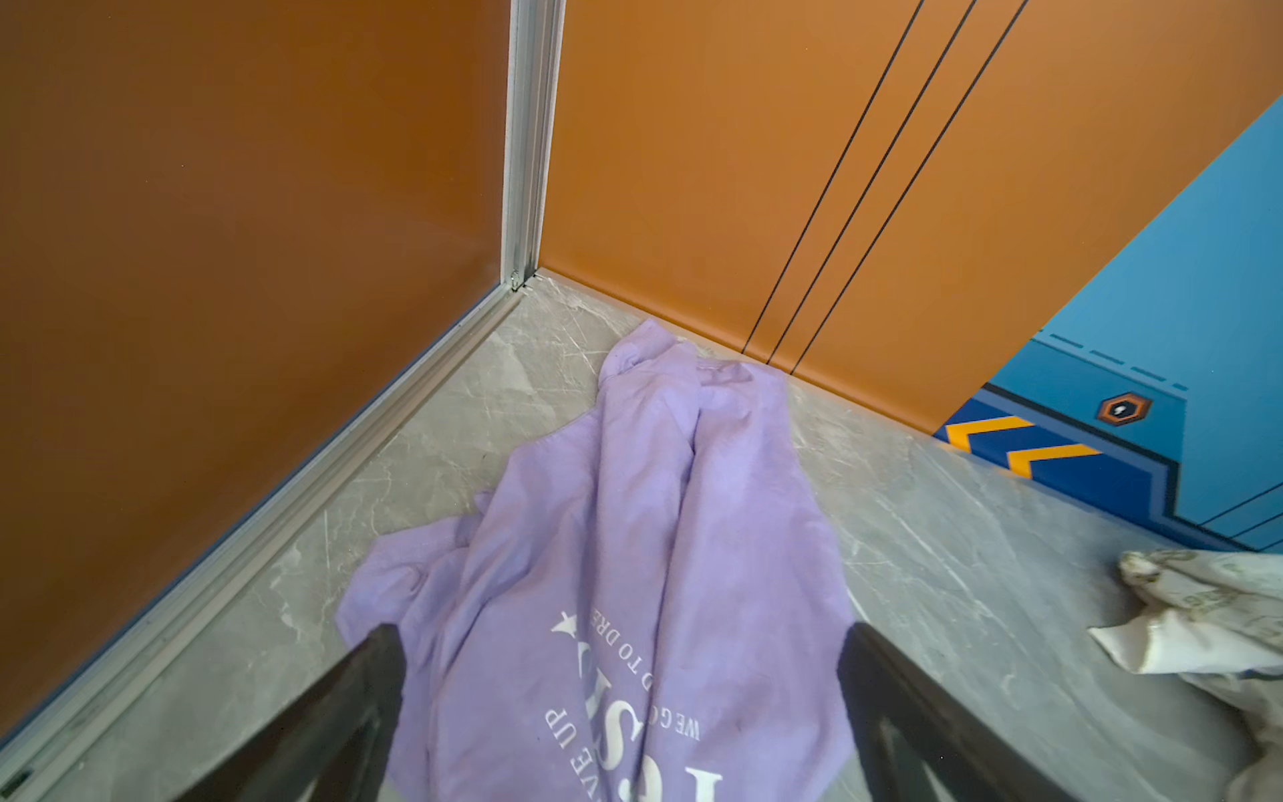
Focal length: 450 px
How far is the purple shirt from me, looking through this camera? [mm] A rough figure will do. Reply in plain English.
It's roughly 318 millimeters from the lens.
